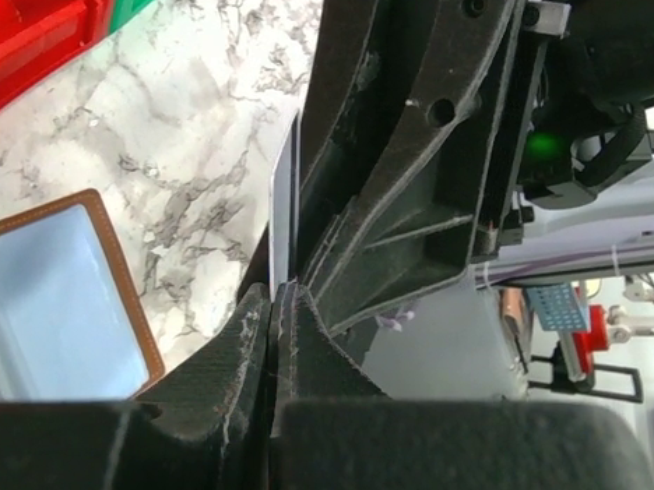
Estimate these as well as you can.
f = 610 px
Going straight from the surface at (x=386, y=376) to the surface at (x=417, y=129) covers 16.4 inches.
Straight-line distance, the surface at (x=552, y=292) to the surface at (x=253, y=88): 33.1 inches.
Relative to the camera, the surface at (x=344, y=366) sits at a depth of 3.7 inches.
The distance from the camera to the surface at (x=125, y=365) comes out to 11.5 inches.
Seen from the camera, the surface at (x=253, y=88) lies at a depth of 17.4 inches.
